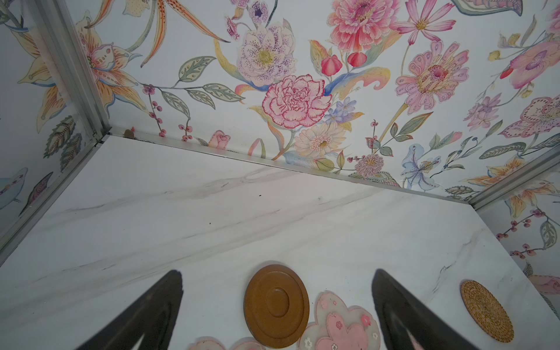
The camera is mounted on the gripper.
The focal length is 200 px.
What do the fingertips have to move, sideways, up/down and forward/back, to reach the brown disc @ (277, 300)?
Answer:
right by 0.3cm, down by 23.8cm, forward by 13.8cm
Gripper needs to go left or right to reach the pink flower coaster @ (345, 328)?
Answer:
right
Would the jaws have to travel up or down in the wrist-cam image to be aimed directly at the pink flower coaster @ (345, 328)?
Answer:
down
Forward distance along the gripper's pointing direction, fingertips to the pink flower coaster @ (345, 328)?
Answer:
approximately 12.1cm
